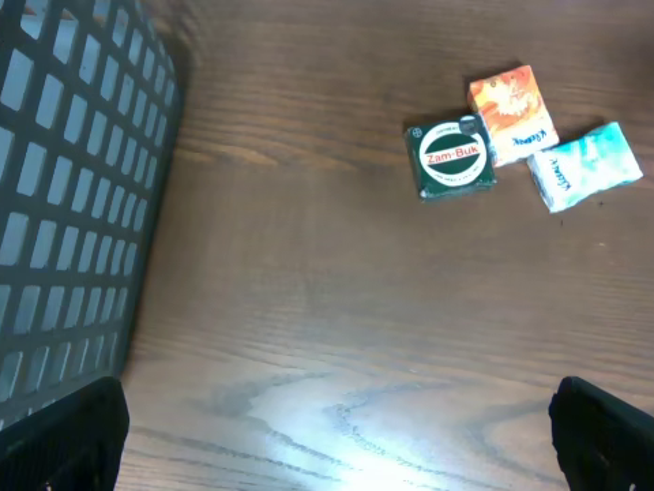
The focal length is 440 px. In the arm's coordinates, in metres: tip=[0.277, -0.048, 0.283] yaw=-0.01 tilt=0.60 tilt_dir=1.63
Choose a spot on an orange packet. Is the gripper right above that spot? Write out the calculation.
Orange packet: pixel (504, 96)
Going straight down, the gripper lands at: (348, 335)
Gap right in the image: about 0.131 m
Gap up in the image: about 0.201 m
Image right, in the arm's axes = (cos(yaw), sin(yaw)) = (cos(-0.01), sin(-0.01)) = (1.000, -0.010)
Image up, in the arm's axes = (-sin(yaw), cos(yaw)) = (0.010, 1.000)
Move = gap right * image right + gap up * image up = 0.131 * (1.000, -0.010) + 0.201 * (0.010, 1.000) = (0.133, 0.200) m
Target = tip + move = (0.277, -0.048) + (0.133, 0.200) = (0.410, 0.152) m
Distance to move = sqrt(0.133^2 + 0.200^2) = 0.240 m
Lined up (within 0.02 m)? 0.240 >= 0.02, so no
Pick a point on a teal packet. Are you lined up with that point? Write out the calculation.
Teal packet: pixel (590, 164)
Going straight down, the gripper lands at: (348, 335)
Gap right in the image: about 0.195 m
Gap up in the image: about 0.140 m
Image right, in the arm's axes = (cos(yaw), sin(yaw)) = (cos(-0.01), sin(-0.01)) = (1.000, -0.010)
Image up, in the arm's axes = (-sin(yaw), cos(yaw)) = (0.010, 1.000)
Move = gap right * image right + gap up * image up = 0.195 * (1.000, -0.010) + 0.140 * (0.010, 1.000) = (0.196, 0.138) m
Target = tip + move = (0.277, -0.048) + (0.196, 0.138) = (0.473, 0.090) m
Distance to move = sqrt(0.196^2 + 0.138^2) = 0.240 m
Lined up (within 0.02 m)? 0.240 >= 0.02, so no
